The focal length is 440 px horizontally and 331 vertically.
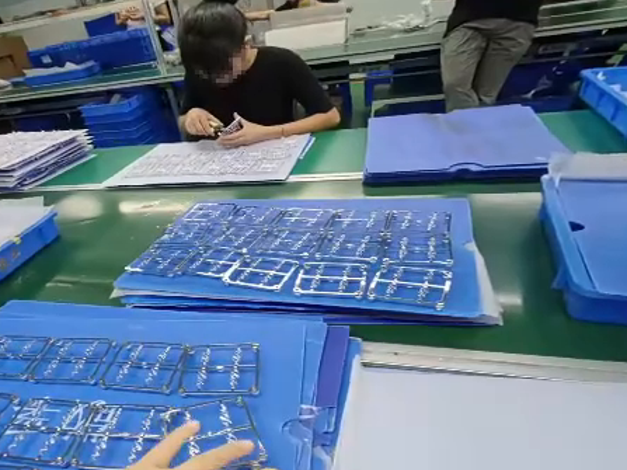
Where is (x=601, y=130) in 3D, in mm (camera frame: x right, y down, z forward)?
(686, -320, 1360)

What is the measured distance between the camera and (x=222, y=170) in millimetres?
1140

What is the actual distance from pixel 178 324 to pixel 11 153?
44.84 inches

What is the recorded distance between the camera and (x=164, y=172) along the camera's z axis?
118.7cm

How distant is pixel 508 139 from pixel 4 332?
1081 mm

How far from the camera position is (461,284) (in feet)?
1.898

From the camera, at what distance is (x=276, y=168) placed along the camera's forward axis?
43.45 inches

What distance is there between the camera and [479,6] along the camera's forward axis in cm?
234.1

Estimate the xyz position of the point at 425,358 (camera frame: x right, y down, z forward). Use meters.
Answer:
(0.132, 0.198, 0.541)

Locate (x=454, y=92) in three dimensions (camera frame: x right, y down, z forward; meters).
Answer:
(0.650, -0.899, 2.591)

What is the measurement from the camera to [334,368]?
1.535ft

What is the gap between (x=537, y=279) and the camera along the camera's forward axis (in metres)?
0.776

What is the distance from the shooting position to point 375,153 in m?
1.127

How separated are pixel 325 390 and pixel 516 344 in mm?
285

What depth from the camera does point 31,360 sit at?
1.480ft

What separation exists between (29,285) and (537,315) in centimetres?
89.3

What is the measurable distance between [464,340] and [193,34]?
1033 millimetres
